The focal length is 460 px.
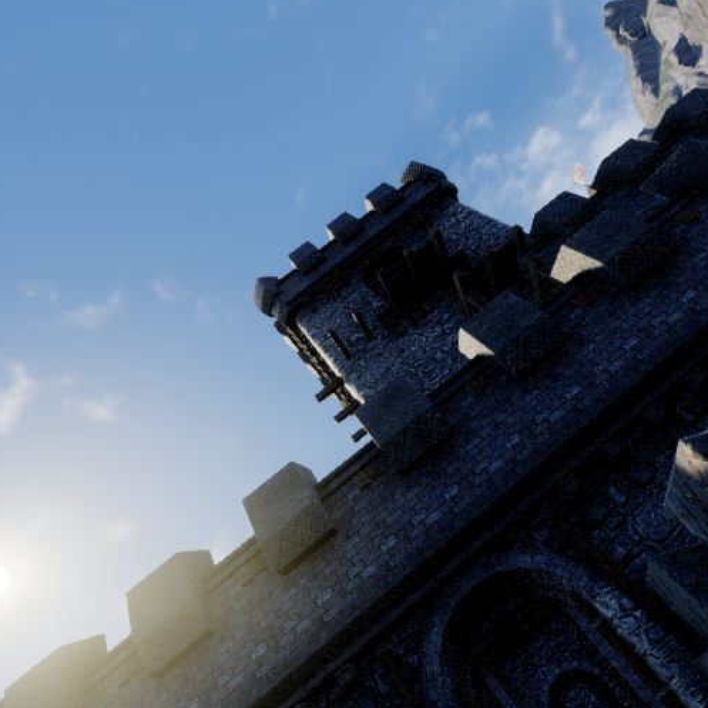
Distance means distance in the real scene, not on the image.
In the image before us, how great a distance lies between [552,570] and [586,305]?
17.8 feet

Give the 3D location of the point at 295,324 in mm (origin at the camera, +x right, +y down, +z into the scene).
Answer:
(-2801, -1375, 22781)

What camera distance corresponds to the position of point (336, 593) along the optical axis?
7.93 metres

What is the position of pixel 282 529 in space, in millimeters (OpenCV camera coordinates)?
(-1372, 3433, 8702)

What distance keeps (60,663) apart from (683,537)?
11721 millimetres

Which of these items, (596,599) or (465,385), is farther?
(465,385)

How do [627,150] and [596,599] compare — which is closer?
[596,599]

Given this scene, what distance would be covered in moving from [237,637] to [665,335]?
32.3 feet

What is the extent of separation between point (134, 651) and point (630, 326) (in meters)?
11.8

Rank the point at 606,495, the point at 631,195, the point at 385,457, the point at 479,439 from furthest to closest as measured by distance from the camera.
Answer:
the point at 631,195 > the point at 385,457 > the point at 479,439 > the point at 606,495

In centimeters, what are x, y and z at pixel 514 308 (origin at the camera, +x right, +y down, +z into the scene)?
(344, -94, 963)

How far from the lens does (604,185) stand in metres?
15.7

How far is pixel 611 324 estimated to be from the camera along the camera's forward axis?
899cm

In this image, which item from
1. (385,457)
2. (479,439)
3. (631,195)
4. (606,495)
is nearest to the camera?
(606,495)

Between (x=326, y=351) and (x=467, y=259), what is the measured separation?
712 centimetres

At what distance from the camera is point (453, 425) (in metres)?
9.08

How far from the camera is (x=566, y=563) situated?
7002 mm

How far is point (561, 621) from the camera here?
20.8 m

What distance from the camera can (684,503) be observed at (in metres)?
3.55

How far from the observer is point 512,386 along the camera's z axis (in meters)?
9.06

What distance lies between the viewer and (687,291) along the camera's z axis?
8726 millimetres

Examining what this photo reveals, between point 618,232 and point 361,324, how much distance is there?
10306 millimetres

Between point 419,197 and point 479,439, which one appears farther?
point 419,197
